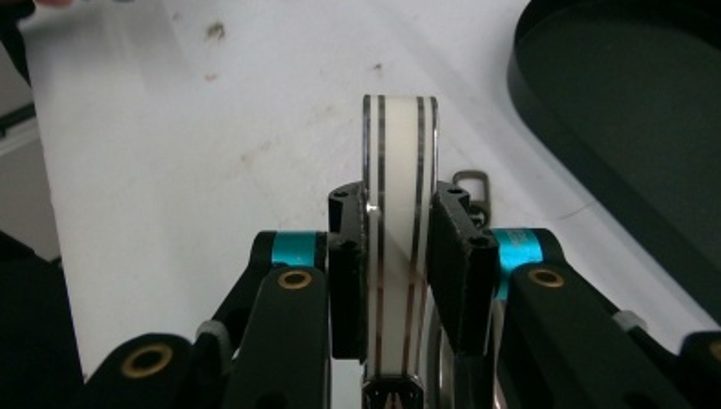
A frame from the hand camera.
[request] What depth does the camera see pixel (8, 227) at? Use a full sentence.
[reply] Along the camera's viewing axis, pixel (8, 227) is 109.9 cm out.
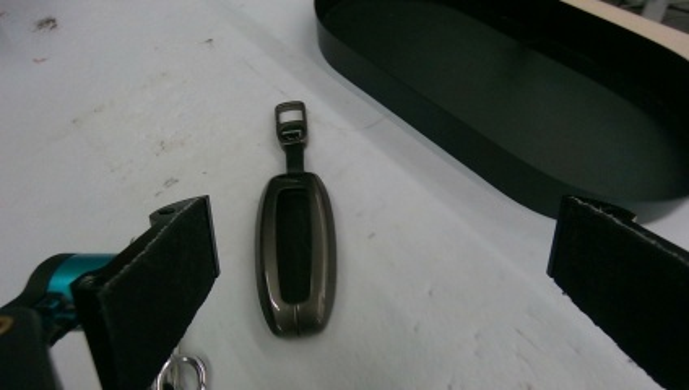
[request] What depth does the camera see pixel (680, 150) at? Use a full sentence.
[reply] Along the camera's viewing axis, pixel (680, 150) is 22.2 cm out.
